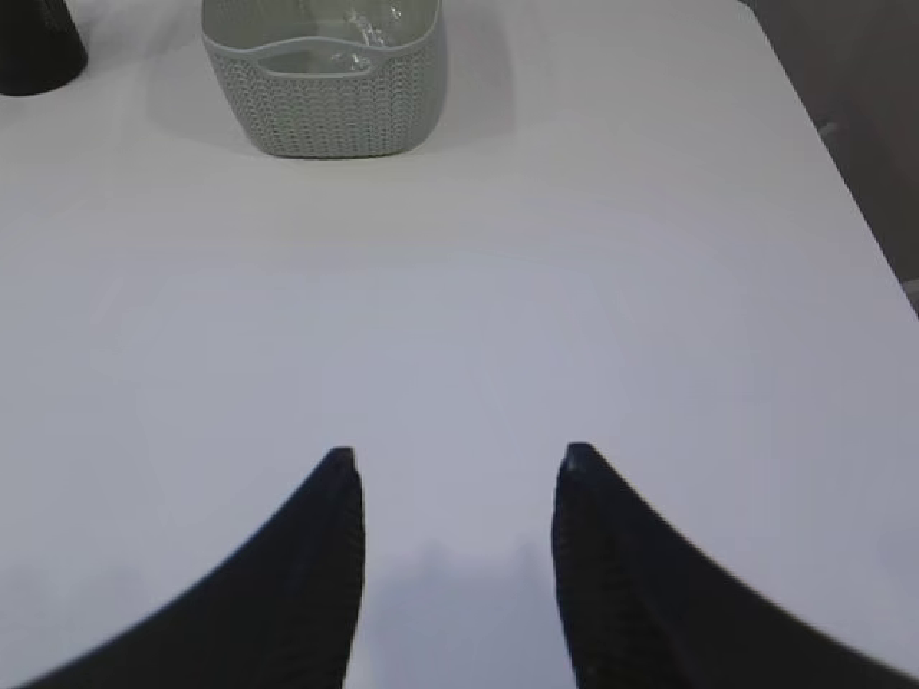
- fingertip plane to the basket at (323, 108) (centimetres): 37
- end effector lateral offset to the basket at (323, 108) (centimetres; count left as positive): 8
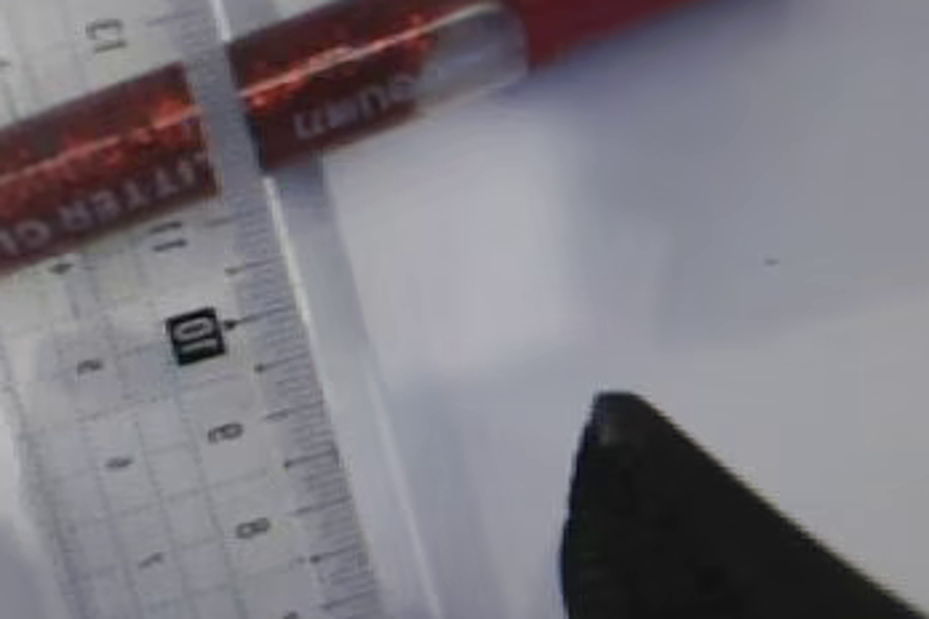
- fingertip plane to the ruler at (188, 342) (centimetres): 1
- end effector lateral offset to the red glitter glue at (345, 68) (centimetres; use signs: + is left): -1
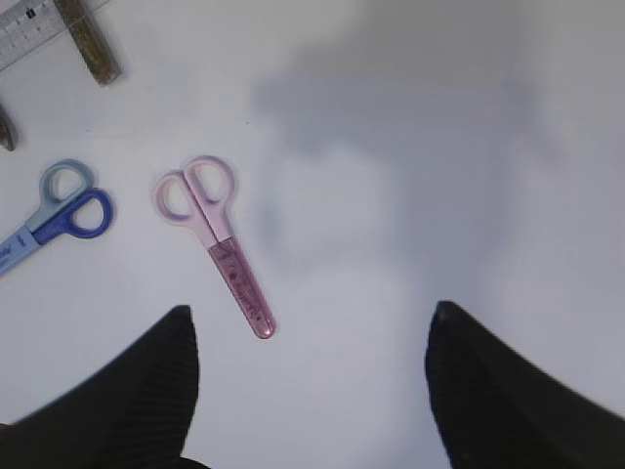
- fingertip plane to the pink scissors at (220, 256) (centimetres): 17
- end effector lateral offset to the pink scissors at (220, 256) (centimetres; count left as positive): 5
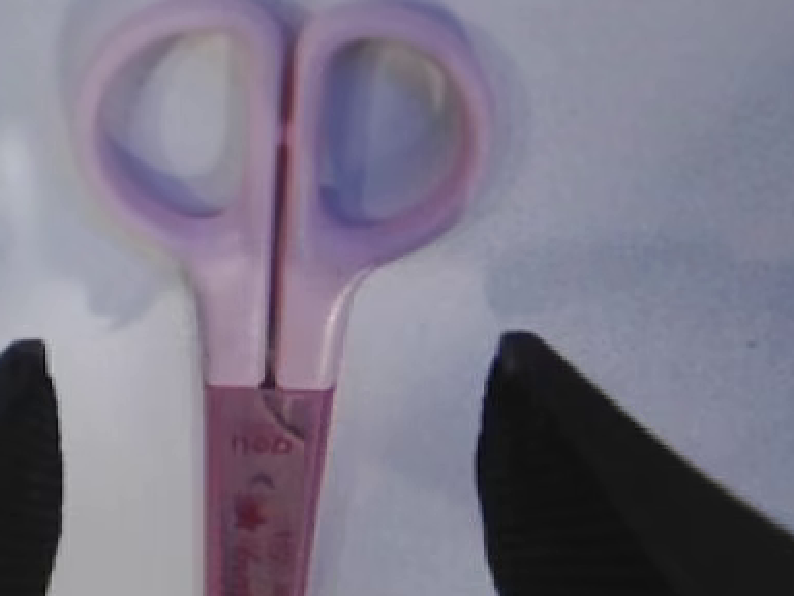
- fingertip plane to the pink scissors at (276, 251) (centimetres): 2
